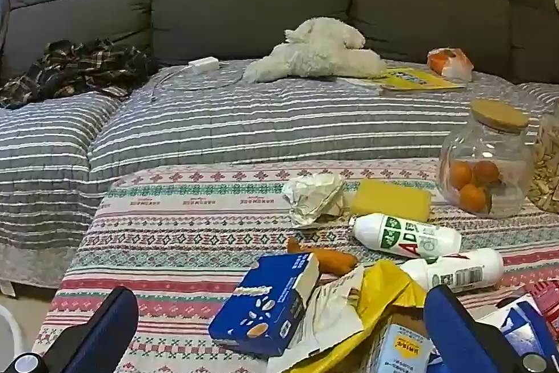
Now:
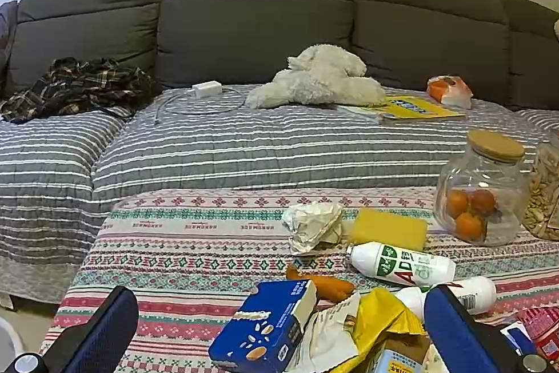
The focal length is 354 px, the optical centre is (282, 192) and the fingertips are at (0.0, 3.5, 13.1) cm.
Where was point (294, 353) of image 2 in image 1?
[297, 329]
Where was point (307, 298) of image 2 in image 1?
[309, 272]
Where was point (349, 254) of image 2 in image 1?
[352, 226]
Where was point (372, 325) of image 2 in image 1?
[377, 298]
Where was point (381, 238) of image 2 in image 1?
[384, 210]
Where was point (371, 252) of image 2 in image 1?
[375, 224]
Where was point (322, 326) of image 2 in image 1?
[325, 301]
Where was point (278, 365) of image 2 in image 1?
[280, 342]
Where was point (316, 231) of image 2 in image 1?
[318, 204]
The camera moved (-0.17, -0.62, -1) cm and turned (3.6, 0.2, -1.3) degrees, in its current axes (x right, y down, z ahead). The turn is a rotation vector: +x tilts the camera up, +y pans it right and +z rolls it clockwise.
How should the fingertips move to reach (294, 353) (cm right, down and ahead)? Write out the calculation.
Match in image 1: (297, 329)
Lens distortion: too large to triangulate
Estimated depth ≈ 24.7 cm
Right of the camera ≈ 0.9 cm
Down from the camera ≈ 12.1 cm
Offset = (right, down, depth) − fingertips = (0.9, 12.1, 24.7) − (0.0, 3.5, 13.1) = (0.9, 8.6, 11.6) cm
Would the fingertips close on that exact spot? no
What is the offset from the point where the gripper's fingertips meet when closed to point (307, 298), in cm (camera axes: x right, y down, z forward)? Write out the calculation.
Match in image 1: (309, 272)
Lens distortion: small
Without the rotation = (309, 272) rotated by (-3.6, -0.2, 1.3) degrees = (306, 296)
Disparity in y = 296 − 298 = -2 px, too small to triangulate
Estimated depth ≈ 28.1 cm
Right of the camera ≈ 2.0 cm
Down from the camera ≈ 8.7 cm
Offset = (right, down, depth) − fingertips = (2.0, 8.7, 28.1) − (0.0, 3.5, 13.1) = (2.0, 5.2, 15.0) cm
Would the fingertips close on that exact spot? no
